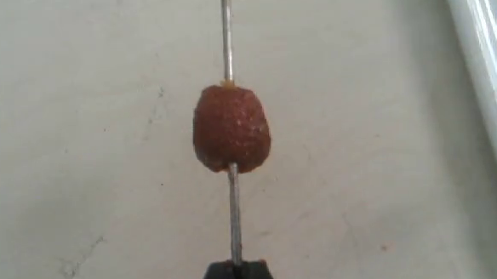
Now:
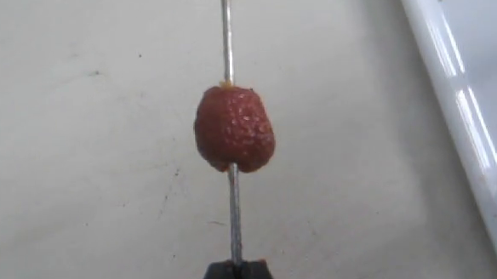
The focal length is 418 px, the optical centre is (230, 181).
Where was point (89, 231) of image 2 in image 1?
[70, 160]
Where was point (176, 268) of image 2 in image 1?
[165, 198]
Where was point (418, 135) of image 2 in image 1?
[426, 50]
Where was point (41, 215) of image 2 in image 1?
[16, 143]
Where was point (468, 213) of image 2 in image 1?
[475, 134]
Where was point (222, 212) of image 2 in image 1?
hidden
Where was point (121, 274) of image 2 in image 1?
[106, 205]
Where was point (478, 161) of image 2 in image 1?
[489, 77]
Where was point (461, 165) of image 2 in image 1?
[471, 82]
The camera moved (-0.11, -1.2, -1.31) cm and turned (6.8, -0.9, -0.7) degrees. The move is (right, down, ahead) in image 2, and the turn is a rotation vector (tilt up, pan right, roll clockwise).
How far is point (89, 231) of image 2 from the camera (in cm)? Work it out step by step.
In image 1: (70, 160)
Lens distortion: small
Corrected for the turn = (70, 160) rotated by (-6.8, 0.9, 0.7) degrees = (77, 208)
Parallax in y = 208 − 231 = -23 px
Pixels from centre = 208 − 181 = 27 px
Depth = (focal length × move down − pixels from centre × move ahead) / parallax = (418 × (-1.2) − 27 × (-1.31)) / (-23) = (-501.6 − (-35.37)) / (-23) = -466.23 / (-23) = 20.3 cm
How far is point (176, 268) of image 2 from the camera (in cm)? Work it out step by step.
In image 1: (165, 198)
Lens distortion: small
Corrected for the turn = (165, 198) rotated by (-6.8, 0.9, 0.7) degrees = (170, 247)
Parallax in y = 247 − 268 = -21 px
Pixels from centre = 247 − 181 = 66 px
Depth = (focal length × move down − pixels from centre × move ahead) / parallax = (418 × (-1.2) − 66 × (-1.31)) / (-21) = (-501.6 − (-86.46)) / (-21) = -415.14 / (-21) = 19.8 cm
